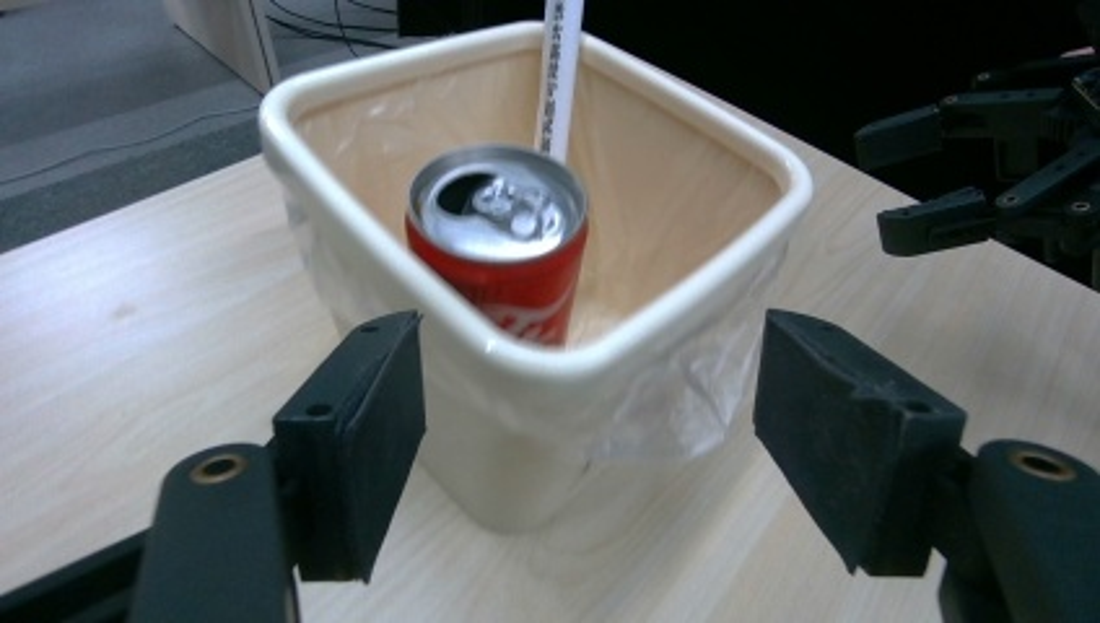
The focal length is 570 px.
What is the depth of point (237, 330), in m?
0.309
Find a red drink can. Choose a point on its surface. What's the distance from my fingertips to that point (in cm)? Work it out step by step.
Where the fingertips would meet: pixel (598, 349), depth ≈ 11.4 cm
Red drink can: pixel (499, 201), depth ≈ 17.2 cm
Forward = object depth − fingertip depth = 17.2 − 11.4 = 5.8 cm
Right of the fingertips ≈ -2.5 cm
Down from the fingertips ≈ -4.1 cm
Straight-line distance = √(forward² + right² + down²) = √(5.8² + (-2.5)² + (-4.1)²) = 7.5 cm
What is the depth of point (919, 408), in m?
0.068
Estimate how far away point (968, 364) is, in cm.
36.2
